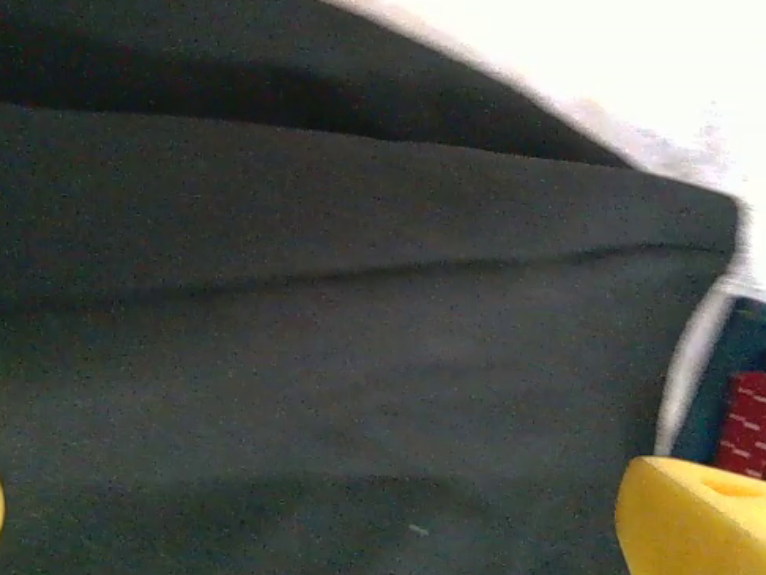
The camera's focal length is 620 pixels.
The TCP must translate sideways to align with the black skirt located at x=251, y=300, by 13 millimetres to the left.
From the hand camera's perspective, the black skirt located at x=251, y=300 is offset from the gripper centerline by 3 millimetres up.
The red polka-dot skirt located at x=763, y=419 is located 393 millimetres from the end effector's fingertips.
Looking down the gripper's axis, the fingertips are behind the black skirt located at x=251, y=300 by 51 millimetres.
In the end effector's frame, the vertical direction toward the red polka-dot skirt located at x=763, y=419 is down.
